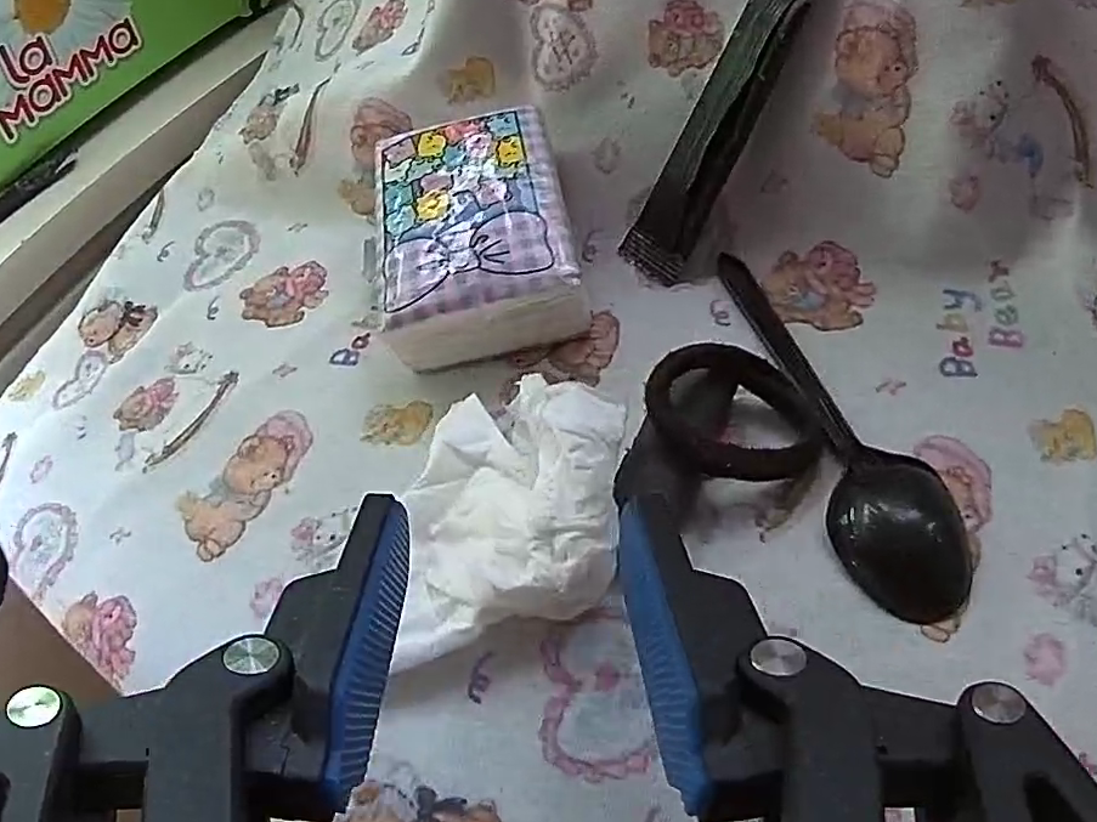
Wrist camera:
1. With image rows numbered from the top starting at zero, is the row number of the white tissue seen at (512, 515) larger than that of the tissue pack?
Yes.
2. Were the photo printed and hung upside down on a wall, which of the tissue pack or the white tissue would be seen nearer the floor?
The tissue pack.
